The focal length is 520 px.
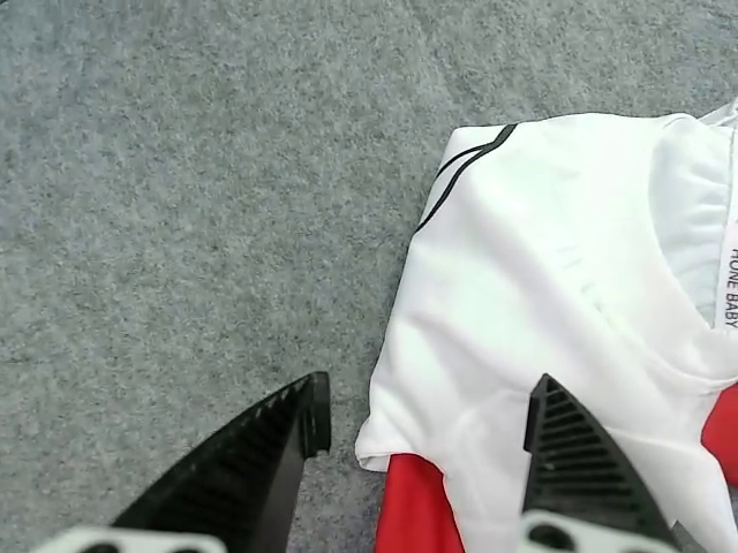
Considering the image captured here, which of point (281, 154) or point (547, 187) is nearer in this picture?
point (547, 187)

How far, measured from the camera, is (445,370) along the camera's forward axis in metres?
0.196

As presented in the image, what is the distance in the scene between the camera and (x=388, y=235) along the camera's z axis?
0.775ft

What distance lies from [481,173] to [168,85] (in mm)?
145

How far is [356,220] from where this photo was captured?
9.30 inches

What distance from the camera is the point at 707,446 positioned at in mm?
187

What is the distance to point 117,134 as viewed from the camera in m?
0.234

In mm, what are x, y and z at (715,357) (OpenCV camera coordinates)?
(123, 30, 181)

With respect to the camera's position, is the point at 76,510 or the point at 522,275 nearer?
the point at 522,275

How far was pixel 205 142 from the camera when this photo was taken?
0.774 ft

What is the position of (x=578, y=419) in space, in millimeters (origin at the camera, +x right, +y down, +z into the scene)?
(43, 29, 102)

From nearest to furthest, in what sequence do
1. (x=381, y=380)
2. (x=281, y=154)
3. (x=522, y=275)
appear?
(x=522, y=275), (x=381, y=380), (x=281, y=154)

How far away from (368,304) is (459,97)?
10.5 centimetres

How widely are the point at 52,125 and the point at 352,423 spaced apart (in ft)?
0.613

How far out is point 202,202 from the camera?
23.4 centimetres

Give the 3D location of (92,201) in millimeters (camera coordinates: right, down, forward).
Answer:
(-117, -31, 232)

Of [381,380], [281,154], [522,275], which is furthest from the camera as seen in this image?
[281,154]

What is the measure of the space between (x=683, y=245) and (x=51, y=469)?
266mm

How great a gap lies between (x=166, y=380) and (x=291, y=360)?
0.179 ft

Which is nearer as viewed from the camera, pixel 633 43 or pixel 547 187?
pixel 547 187

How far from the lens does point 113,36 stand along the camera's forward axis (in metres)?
0.236

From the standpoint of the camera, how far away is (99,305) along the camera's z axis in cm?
23.0

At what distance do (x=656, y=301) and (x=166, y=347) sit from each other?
19.4cm
